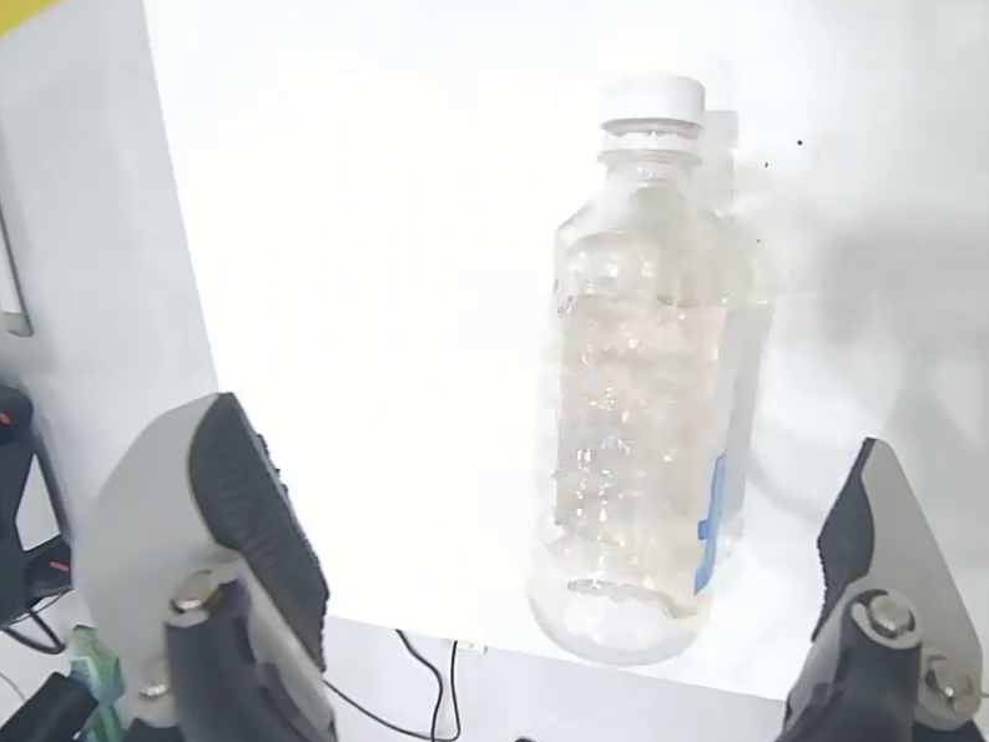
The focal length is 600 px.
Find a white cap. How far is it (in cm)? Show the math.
Position in the image: (635, 95)
Endpoints: (600, 99), (705, 99)
Size in the image = 705 − 600 = 105 px
Actual size ≈ 3.6 cm
Depth = focal length × actual size / size in the image = 600 × 3.6 / 105 = 20.6 cm
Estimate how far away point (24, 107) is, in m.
1.223
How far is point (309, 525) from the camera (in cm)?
32.3
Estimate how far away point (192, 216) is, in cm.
29.8
